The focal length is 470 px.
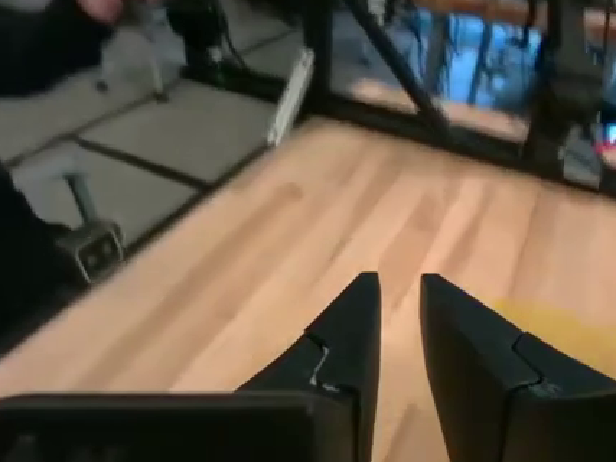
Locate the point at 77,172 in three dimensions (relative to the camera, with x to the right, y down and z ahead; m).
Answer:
(-0.408, -0.106, 0.893)

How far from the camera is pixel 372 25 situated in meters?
0.656

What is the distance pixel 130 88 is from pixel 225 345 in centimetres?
272.1

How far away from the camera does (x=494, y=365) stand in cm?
6.5

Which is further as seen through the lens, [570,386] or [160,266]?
[160,266]

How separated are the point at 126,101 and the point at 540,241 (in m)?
2.590

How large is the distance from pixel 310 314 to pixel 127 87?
2.746m

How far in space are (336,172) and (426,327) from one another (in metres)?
0.558

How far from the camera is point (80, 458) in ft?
0.125

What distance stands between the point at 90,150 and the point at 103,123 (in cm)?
26.8

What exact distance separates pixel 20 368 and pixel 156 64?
9.201ft

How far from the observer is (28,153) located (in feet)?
7.411

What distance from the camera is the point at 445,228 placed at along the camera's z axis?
1.824ft

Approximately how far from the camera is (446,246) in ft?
1.747

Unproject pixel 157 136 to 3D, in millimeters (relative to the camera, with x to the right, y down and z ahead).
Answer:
(-720, -463, 2384)

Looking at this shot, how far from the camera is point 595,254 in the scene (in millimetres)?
517

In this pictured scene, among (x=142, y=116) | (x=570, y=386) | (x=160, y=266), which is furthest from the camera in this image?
(x=142, y=116)

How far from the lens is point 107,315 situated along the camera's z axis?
460 millimetres

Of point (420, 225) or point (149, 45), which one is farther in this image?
point (149, 45)

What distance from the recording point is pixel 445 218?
0.571 m

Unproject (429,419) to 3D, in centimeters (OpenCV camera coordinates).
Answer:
(9.8, 15.1, 37.2)

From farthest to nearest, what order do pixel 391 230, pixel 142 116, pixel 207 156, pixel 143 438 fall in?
1. pixel 142 116
2. pixel 207 156
3. pixel 391 230
4. pixel 143 438

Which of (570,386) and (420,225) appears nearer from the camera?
(570,386)
